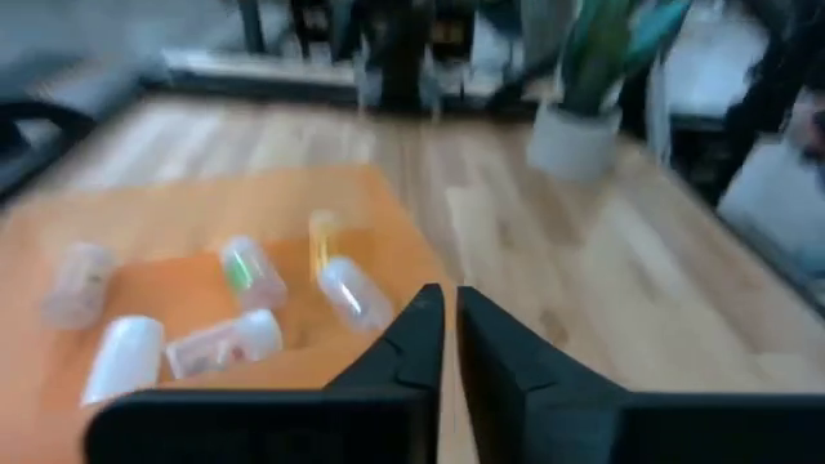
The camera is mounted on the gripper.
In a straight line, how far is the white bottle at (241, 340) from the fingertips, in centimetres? I'd put it at 19.9 centimetres.
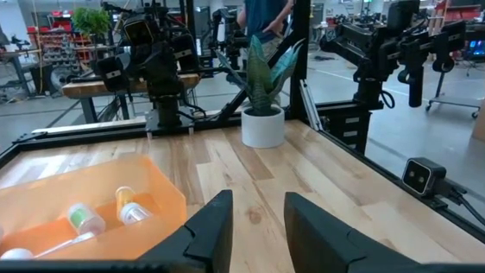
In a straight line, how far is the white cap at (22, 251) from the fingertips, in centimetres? I'd put it at 34.7 centimetres.
